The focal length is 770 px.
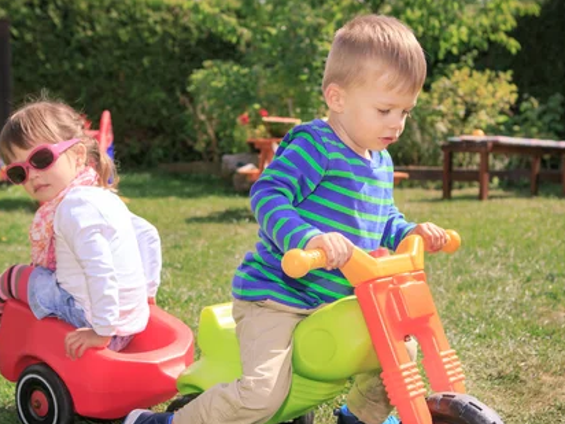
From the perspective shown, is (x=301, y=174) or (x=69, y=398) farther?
(x=69, y=398)

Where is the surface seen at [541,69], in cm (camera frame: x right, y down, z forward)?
(419, -231, 1239)

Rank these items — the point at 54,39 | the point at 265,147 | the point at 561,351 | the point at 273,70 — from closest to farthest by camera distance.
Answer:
1. the point at 561,351
2. the point at 265,147
3. the point at 273,70
4. the point at 54,39

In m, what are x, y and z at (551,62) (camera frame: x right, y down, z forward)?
(4.29, -2.38, 12.18)

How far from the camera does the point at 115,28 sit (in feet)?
42.7

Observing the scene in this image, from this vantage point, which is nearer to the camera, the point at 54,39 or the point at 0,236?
the point at 0,236

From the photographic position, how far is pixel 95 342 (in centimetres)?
247

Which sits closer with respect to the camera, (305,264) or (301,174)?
(305,264)

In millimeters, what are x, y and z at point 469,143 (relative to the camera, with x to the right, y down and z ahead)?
(2150, -787, 8775)

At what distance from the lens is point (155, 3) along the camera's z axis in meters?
13.3

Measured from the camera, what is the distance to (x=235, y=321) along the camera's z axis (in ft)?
7.48

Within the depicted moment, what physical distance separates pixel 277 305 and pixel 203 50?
12087 mm

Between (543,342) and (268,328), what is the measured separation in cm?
176

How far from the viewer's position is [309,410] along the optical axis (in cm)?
229

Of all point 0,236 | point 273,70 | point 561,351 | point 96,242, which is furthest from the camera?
point 273,70

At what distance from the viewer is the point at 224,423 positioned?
6.74ft

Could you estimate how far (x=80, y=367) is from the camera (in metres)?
2.47

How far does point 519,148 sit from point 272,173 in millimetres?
7550

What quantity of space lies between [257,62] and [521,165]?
4191mm

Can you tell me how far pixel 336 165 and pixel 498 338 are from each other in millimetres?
1667

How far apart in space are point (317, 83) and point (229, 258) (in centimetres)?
425

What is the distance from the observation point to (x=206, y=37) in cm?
1372

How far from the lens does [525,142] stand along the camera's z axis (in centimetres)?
884
